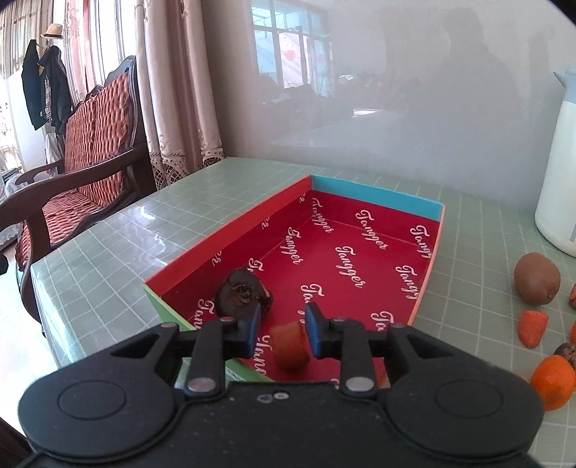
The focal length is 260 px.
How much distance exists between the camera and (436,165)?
405 millimetres

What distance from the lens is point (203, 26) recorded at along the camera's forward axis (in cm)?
51.9

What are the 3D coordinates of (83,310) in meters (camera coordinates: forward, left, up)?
(0.222, 0.212, -0.070)

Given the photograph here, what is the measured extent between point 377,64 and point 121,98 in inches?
29.76

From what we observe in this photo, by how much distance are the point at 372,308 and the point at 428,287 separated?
0.211ft

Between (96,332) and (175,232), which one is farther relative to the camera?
(175,232)

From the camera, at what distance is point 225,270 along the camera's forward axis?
0.239m

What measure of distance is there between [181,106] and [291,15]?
1.148 ft

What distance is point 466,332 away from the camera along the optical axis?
172mm

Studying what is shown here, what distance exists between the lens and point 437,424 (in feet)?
0.126

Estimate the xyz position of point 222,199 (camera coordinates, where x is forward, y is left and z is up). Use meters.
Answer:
(0.414, 0.096, 0.070)

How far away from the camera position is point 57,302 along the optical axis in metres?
0.229

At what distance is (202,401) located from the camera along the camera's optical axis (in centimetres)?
5.0

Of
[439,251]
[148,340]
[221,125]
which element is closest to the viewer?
[148,340]

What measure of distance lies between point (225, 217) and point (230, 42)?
0.485 meters

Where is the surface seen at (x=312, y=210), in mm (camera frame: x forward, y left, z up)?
(339, -38, 43)

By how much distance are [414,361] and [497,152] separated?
45.1cm

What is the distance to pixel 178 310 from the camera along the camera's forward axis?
19.9 centimetres

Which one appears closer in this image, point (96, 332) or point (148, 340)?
point (148, 340)

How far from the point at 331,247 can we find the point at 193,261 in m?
0.146

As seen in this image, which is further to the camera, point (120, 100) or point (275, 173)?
point (120, 100)

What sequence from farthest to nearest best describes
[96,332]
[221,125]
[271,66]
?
[221,125]
[271,66]
[96,332]

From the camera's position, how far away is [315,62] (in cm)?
43.8
